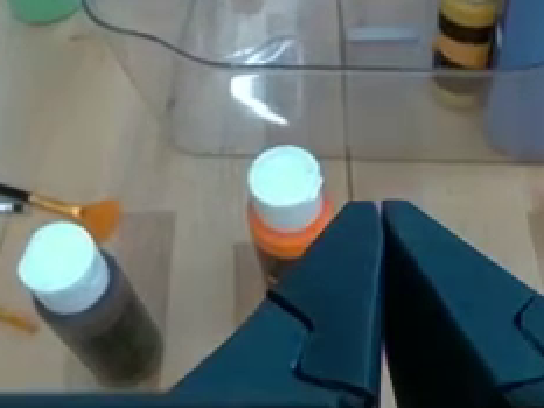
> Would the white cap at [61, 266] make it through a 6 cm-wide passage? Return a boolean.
true
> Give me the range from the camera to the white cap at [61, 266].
about 0.262 m
